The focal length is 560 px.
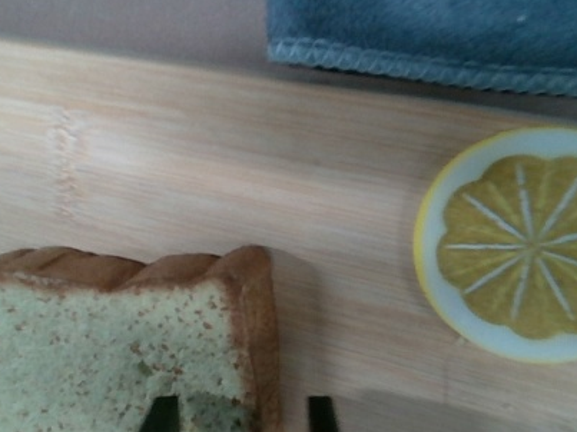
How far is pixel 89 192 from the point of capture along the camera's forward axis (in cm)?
17.3

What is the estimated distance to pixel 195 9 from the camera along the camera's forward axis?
0.154 meters

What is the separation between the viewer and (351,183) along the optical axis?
0.476 feet

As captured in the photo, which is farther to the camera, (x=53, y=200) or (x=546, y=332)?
(x=53, y=200)

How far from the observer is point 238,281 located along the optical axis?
14.7 cm

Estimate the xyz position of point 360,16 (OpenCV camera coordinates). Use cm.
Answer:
(1.8, -4.9, 13.7)

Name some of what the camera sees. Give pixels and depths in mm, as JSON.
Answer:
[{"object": "lemon slice", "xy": [551, 243], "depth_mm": 130}]

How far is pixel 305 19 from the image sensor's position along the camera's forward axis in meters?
0.138

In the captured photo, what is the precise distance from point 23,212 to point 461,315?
0.142m

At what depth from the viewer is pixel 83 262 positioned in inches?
6.83

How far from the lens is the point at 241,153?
0.501ft

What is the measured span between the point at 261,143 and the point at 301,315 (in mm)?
51

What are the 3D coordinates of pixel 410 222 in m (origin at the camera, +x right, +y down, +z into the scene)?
(0.031, 0.002, 0.143)

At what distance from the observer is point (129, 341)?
162mm

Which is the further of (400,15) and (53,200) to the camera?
(53,200)

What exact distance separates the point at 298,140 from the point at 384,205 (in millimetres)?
28

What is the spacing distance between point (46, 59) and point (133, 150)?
0.038 meters
